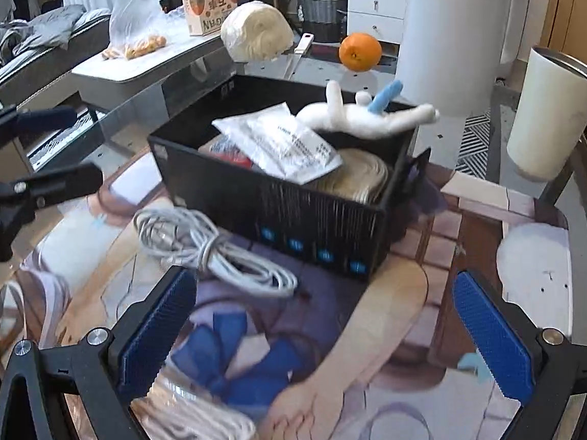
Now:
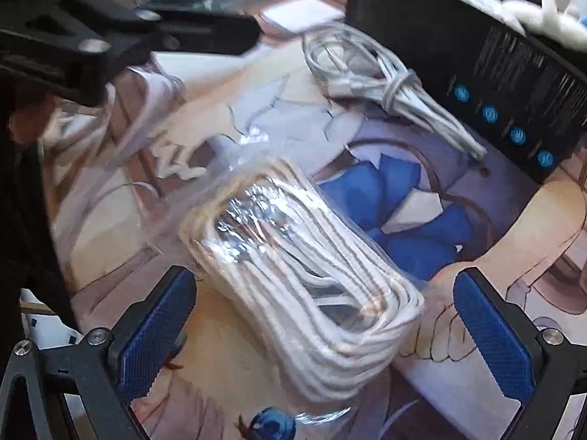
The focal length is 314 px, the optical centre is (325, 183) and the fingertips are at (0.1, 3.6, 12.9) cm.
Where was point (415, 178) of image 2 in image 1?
[243, 327]
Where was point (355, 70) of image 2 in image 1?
[180, 240]
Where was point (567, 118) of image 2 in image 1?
[355, 233]
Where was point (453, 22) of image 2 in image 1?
[236, 178]
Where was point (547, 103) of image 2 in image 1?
[332, 227]
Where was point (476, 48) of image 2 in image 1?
[259, 197]
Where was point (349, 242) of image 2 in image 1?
[188, 403]
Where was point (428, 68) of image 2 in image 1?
[236, 218]
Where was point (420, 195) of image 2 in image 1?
[250, 340]
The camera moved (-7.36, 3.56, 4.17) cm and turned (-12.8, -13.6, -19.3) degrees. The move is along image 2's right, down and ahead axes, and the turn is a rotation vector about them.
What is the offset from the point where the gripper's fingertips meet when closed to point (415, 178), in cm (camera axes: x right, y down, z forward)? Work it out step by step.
Match in image 1: (243, 327)
Lens distortion: too large to triangulate
Depth ≈ 15.8 cm
Right of the camera = (x - centre x) × depth / focal length = (415 - 325) × 15.8 / 314 = 4.5 cm
Down from the camera = (y - centre y) × depth / focal length = (178 - 183) × 15.8 / 314 = -0.3 cm
From the fingertips = (right, down, depth) - fingertips = (4.5, -0.3, 15.8) - (0.1, 3.6, 12.9) = (4.4, -3.9, 2.9) cm
Between the fingers? no
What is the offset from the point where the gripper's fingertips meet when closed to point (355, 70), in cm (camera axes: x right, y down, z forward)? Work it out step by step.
Match in image 1: (180, 240)
Lens distortion: too large to triangulate
Depth ≈ 18.0 cm
Right of the camera ≈ 1.8 cm
Down from the camera ≈ -6.8 cm
From the fingertips = (right, down, depth) - fingertips = (1.8, -6.8, 18.0) - (0.1, 3.6, 12.9) = (1.7, -10.4, 5.1) cm
Between the fingers? no
